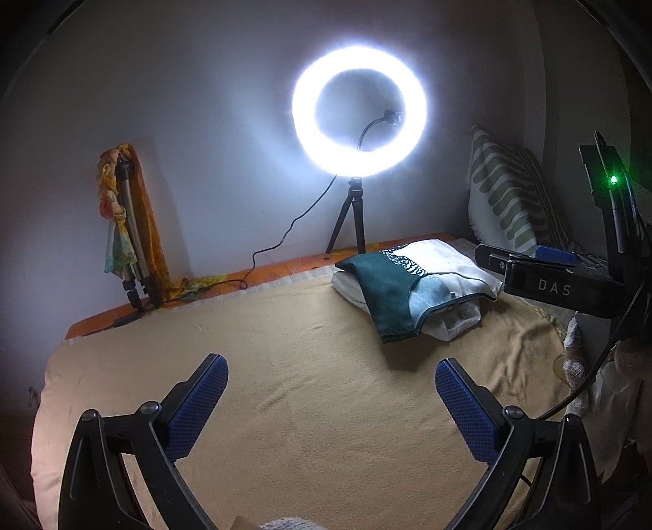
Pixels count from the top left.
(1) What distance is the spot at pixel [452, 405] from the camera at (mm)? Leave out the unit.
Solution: 90
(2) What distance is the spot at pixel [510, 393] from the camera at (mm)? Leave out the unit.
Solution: 253
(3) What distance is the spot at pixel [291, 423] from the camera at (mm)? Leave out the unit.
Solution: 249
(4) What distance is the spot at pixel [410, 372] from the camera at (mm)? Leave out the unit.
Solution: 308
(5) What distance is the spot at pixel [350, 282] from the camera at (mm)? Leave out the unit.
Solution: 427
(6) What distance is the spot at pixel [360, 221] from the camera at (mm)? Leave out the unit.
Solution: 521
